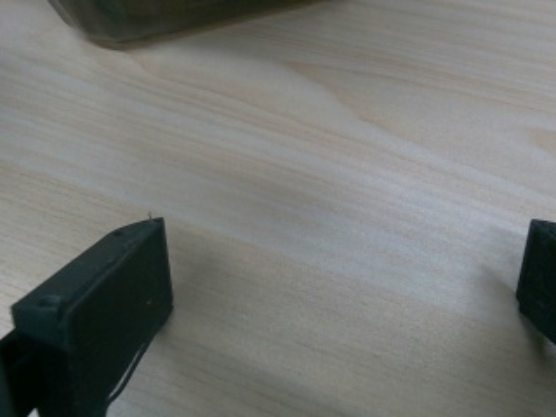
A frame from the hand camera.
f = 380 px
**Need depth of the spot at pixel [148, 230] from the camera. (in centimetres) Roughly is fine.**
8

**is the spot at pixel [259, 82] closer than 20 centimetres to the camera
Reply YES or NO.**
YES.

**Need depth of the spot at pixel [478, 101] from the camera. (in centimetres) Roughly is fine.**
12

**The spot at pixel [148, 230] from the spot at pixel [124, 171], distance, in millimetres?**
54

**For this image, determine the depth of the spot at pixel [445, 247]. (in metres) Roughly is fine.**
0.10

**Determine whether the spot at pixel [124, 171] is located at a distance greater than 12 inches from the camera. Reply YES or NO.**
NO.

